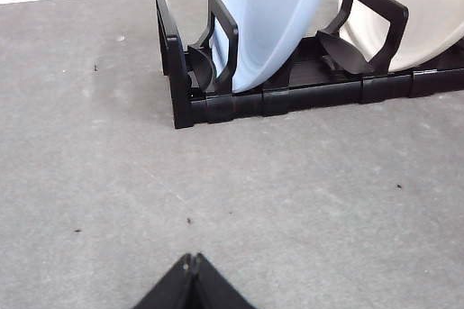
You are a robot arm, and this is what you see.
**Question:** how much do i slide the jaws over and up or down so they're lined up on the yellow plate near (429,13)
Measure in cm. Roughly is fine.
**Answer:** right by 21 cm and up by 9 cm

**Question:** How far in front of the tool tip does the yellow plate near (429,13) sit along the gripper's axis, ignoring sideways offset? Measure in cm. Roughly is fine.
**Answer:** about 27 cm

